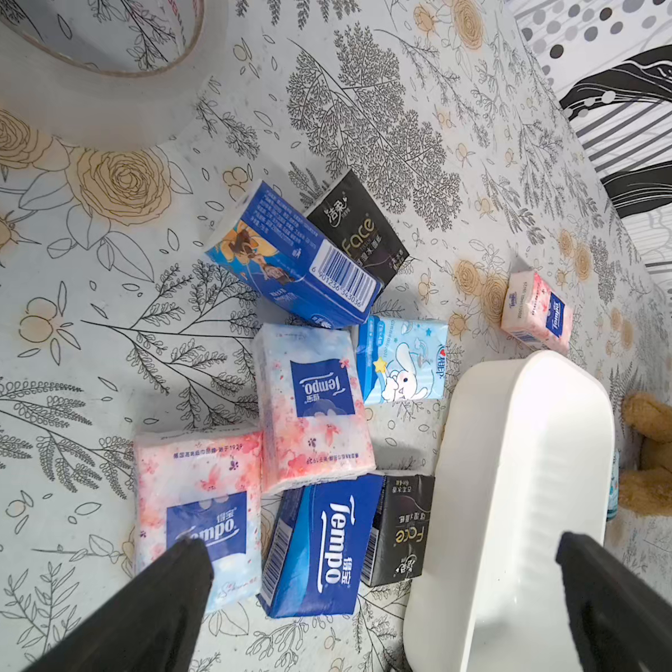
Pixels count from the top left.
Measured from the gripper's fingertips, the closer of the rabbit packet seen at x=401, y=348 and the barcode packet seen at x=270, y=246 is the barcode packet.
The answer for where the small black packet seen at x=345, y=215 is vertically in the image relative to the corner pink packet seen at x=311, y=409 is up.
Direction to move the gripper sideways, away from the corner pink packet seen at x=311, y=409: right.
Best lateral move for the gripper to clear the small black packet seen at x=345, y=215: right.
